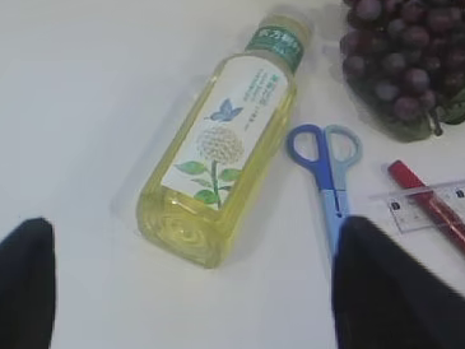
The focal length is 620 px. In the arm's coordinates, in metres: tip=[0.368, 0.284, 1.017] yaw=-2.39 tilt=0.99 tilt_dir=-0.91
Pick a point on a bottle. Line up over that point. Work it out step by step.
Bottle: pixel (196, 198)
Spot straight below the gripper: below the picture
Gap right in the picture ~ 0.033 m
Gap up in the picture ~ 0.111 m
Picture right, in the arm's axes = (cos(yaw), sin(yaw)) = (cos(-2.39), sin(-2.39)) = (-0.731, -0.683)
Picture up, in the arm's axes = (-sin(yaw), cos(yaw)) = (0.683, -0.731)
Move = gap right * picture right + gap up * picture up = 0.033 * (-0.731, -0.683) + 0.111 * (0.683, -0.731) = (0.052, -0.104) m
Target = tip + move = (0.368, 0.284) + (0.052, -0.104) = (0.420, 0.180) m
Length of the move = sqrt(0.052**2 + (-0.104)**2) = 0.116 m
Lined up before moving (within 0.02 m)? 0.116 >= 0.02, so no
